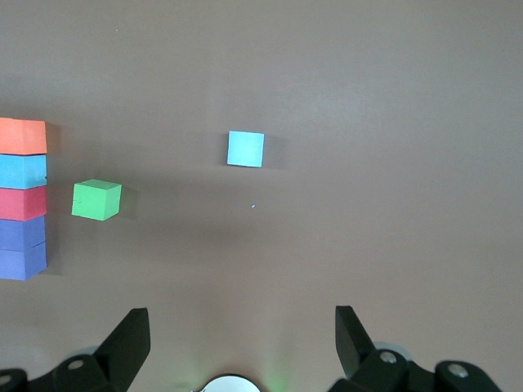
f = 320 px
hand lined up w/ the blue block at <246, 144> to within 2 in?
no

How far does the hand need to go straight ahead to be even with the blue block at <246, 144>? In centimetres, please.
40.4 cm

